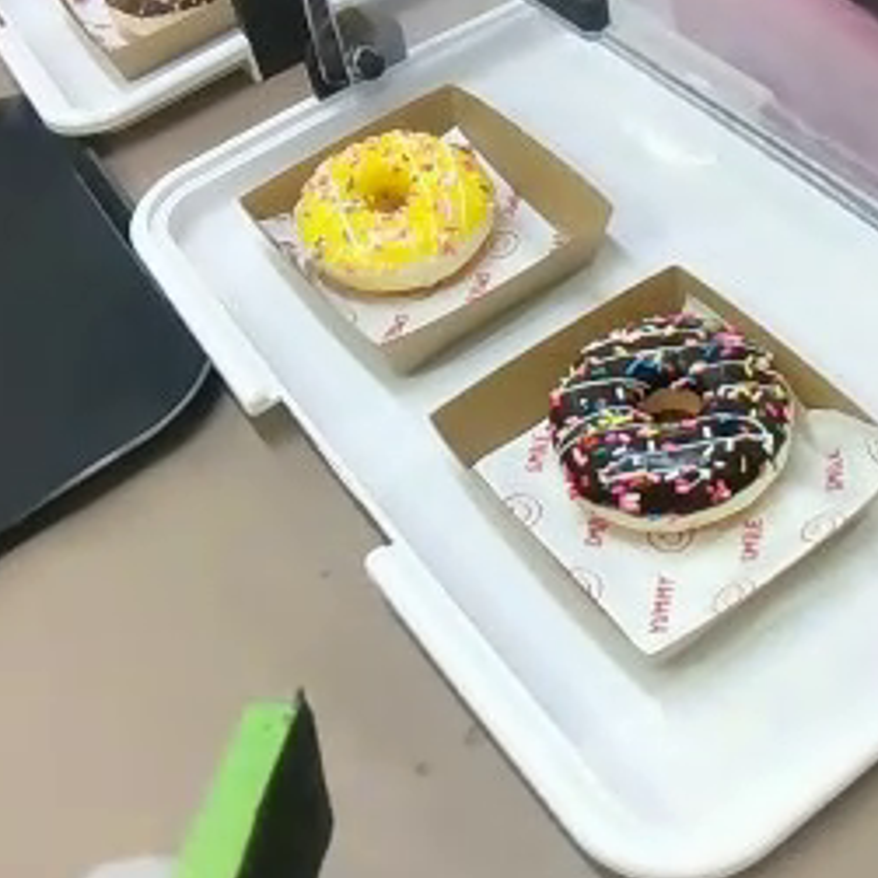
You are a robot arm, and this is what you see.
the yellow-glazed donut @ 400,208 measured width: 10 cm
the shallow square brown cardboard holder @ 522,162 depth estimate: 61 cm
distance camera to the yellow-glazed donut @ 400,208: 59 cm
